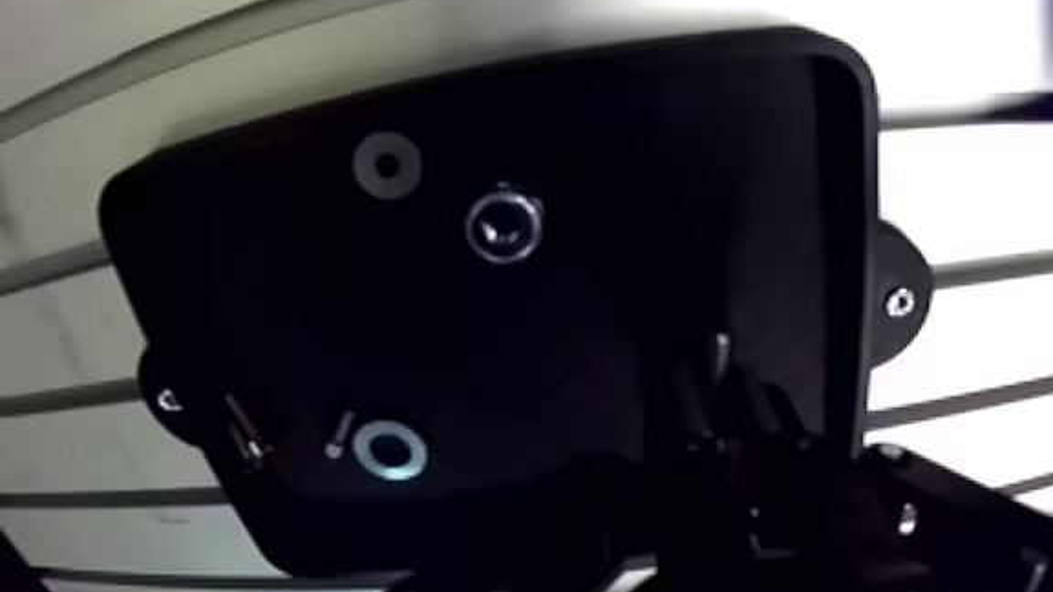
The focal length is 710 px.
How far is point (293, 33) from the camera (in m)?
0.152
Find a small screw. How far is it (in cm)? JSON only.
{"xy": [244, 432], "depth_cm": 19.8}
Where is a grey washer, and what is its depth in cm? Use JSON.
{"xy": [384, 158], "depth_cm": 16.3}
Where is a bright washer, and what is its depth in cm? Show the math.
Pixel: (388, 454)
Edges: (355, 432), (425, 467)
Span in pixels = √((425 − 355)² + (467 − 432)²) = 78 px
Actual span ≈ 2.4 cm
Depth = focal length × actual span / span in pixels = 710 × 2.4 / 78 = 21.8 cm
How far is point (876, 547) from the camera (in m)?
0.096
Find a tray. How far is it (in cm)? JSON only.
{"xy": [604, 196], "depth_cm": 16.8}
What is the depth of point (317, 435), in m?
0.203
